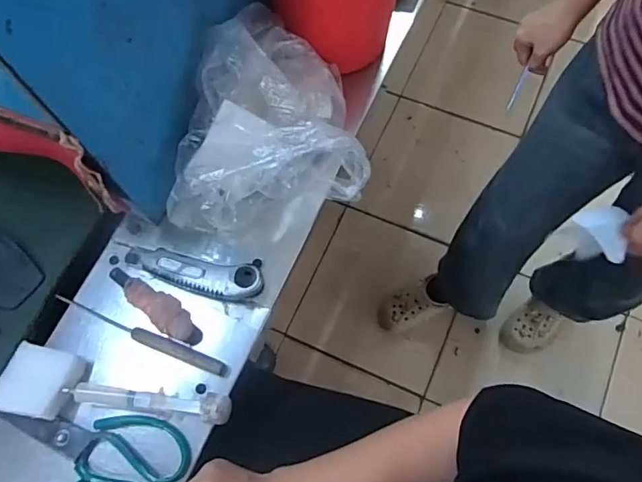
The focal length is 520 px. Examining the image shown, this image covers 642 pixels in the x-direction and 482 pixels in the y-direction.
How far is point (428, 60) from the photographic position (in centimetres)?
165.5

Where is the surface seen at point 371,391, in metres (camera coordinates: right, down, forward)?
(0.130, 0.386, 1.312)

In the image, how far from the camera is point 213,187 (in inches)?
20.69

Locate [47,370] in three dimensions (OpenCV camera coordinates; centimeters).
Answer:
(-26.2, 12.4, 49.8)

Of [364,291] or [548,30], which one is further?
[364,291]

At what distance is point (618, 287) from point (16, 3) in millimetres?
948

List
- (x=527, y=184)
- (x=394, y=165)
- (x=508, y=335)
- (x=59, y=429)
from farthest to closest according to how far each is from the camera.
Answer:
1. (x=394, y=165)
2. (x=508, y=335)
3. (x=527, y=184)
4. (x=59, y=429)

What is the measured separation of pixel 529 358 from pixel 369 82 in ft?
3.068

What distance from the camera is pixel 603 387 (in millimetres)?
1292

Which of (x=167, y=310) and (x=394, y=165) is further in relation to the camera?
(x=394, y=165)

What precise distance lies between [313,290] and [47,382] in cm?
94.7

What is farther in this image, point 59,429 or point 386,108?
point 386,108

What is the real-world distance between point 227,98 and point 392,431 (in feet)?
1.131

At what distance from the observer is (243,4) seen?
0.560 m

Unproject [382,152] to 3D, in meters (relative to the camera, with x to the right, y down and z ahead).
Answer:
(0.183, -0.262, 1.542)

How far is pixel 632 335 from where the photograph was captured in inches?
51.94

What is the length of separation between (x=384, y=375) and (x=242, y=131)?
0.981 metres

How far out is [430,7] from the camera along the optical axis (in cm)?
175.0

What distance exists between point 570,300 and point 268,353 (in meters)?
0.750

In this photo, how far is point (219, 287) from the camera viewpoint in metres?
0.531

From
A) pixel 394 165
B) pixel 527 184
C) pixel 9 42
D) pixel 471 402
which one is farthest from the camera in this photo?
pixel 394 165

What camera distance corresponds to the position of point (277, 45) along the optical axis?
0.561 meters

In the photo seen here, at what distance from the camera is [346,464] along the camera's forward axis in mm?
460
